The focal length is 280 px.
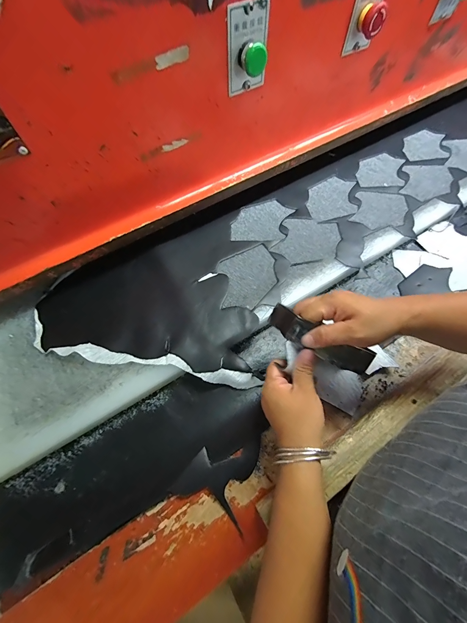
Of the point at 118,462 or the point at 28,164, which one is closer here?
the point at 28,164

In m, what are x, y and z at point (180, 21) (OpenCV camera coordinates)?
(-0.057, -0.310, 0.295)

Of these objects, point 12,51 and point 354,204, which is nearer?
point 12,51

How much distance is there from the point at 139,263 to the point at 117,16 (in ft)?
1.022

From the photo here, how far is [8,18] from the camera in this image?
0.764ft

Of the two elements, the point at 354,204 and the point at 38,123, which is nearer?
the point at 38,123

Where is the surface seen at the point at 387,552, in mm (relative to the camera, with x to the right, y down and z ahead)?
(92, 144, 165)

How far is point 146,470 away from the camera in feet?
1.237

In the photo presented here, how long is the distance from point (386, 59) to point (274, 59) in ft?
0.860

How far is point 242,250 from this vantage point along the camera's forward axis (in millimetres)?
514

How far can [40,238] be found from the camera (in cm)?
38.4

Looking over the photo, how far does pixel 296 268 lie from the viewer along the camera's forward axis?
0.497 meters

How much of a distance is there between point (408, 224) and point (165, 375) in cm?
53.2

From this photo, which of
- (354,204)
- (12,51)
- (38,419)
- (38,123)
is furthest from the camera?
(354,204)

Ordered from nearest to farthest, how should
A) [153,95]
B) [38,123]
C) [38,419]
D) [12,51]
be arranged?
[12,51] → [38,123] → [153,95] → [38,419]

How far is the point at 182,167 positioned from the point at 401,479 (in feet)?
1.525

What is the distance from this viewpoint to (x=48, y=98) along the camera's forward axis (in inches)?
11.25

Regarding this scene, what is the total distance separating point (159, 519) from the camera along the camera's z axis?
0.346 meters

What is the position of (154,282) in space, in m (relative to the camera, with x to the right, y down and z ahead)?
(-0.138, -0.050, 0.480)

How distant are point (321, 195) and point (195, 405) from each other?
1.579 ft

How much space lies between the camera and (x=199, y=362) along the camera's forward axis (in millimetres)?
419

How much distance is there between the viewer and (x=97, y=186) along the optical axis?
382 millimetres

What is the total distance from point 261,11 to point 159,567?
671 mm
